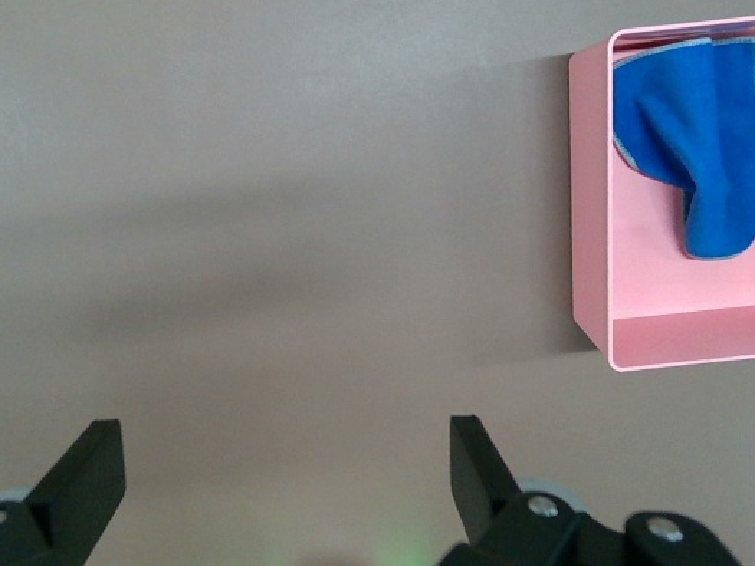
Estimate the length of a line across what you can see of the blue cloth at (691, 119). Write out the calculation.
Physical span ≈ 23.4 cm
Opposite edges: (678, 43), (716, 258)
Span in the image = √((716 − 678)² + (258 − 43)²) = 218 px
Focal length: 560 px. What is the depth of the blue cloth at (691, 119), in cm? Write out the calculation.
Depth = focal length × physical span ÷ span in the image = 560 × 23.4 ÷ 218 = 60.1 cm
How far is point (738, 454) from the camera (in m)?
0.673
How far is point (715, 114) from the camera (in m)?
0.545
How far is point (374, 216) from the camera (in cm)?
61.2
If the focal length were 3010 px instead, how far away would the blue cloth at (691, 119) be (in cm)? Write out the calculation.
Depth = focal length × physical span ÷ span in the image = 3010 × 23.4 ÷ 218 = 323.1 cm
